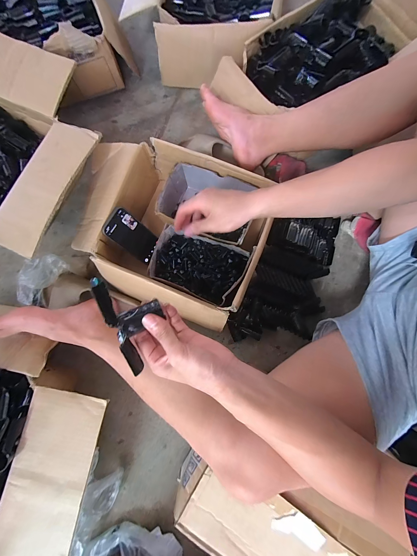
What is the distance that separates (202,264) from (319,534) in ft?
1.61

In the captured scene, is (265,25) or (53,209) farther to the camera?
(265,25)

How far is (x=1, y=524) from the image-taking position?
0.38m

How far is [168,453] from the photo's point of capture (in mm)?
524

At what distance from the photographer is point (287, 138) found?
509mm

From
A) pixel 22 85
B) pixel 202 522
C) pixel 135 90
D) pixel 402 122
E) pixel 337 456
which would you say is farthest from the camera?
pixel 135 90

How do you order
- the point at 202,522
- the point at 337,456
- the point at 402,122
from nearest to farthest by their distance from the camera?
the point at 337,456 < the point at 202,522 < the point at 402,122

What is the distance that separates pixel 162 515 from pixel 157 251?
0.56 meters

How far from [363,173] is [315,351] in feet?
1.00

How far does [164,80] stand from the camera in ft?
2.29

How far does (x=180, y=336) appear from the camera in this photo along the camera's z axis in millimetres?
329

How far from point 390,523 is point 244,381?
0.666ft

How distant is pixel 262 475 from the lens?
0.29m

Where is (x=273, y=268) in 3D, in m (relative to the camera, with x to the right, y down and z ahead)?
(0.155, -0.023, 0.552)

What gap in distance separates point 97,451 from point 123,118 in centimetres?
86.6

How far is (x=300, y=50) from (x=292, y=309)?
0.60 m

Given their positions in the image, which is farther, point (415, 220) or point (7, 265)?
point (7, 265)

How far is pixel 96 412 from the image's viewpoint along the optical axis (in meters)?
0.42

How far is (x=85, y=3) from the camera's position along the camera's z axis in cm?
64.2

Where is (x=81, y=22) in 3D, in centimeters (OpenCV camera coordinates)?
(-34.4, -69.2, 62.5)

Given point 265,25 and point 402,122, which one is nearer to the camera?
point 402,122

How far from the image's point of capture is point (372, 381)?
36.0 cm

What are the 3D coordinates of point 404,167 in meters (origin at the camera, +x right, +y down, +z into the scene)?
(0.248, -0.140, 0.292)
